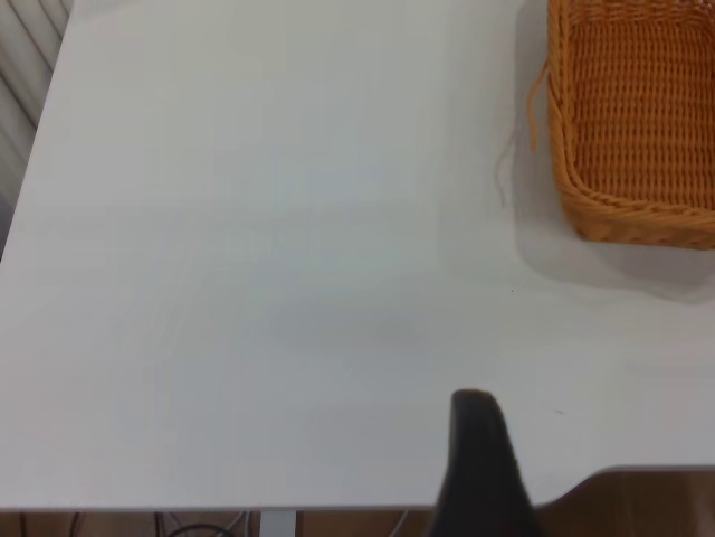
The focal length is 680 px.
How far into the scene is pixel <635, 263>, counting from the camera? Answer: That's 0.531 m.
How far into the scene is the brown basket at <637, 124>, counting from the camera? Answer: That's 0.575 m.
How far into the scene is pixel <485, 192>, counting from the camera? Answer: That's 0.565 m.
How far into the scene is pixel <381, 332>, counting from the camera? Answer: That's 0.511 m.
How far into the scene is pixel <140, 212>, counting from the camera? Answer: That's 0.565 m.
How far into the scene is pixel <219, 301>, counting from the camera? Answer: That's 0.526 m.
